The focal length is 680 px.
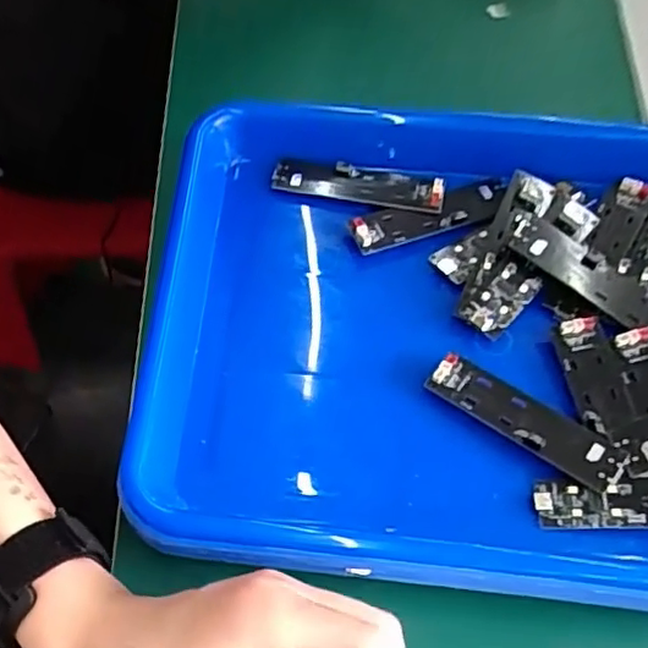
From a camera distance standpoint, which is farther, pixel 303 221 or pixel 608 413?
pixel 303 221

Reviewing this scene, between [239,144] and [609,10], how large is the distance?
1.183 ft

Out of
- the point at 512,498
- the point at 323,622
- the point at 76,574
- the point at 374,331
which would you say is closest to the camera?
the point at 323,622

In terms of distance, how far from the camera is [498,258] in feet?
1.243

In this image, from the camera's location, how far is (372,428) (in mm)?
331

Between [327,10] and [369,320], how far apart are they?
355mm

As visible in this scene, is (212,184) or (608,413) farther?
(212,184)

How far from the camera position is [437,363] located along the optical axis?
344 mm

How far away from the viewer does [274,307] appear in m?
0.367

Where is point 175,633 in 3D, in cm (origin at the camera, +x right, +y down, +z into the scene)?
(-5.2, 11.0, 22.4)

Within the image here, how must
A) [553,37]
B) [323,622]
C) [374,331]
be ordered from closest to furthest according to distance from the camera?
[323,622]
[374,331]
[553,37]

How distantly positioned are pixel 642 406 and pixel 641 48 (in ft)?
3.531

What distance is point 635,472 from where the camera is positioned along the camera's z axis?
32.4 cm

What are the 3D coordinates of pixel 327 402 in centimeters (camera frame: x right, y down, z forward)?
(0.0, 4.0, 34.0)

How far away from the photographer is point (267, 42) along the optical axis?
2.165 ft

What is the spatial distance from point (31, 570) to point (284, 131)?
0.887ft

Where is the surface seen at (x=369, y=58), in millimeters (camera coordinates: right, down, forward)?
(32, -222, 663)

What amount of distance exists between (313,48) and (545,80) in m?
0.203

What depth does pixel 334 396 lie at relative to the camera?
0.341 m

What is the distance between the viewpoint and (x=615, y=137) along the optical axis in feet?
1.362

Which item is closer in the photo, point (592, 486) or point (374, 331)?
point (592, 486)

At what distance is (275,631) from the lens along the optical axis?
0.715ft

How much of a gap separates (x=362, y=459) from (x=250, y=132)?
0.637 feet
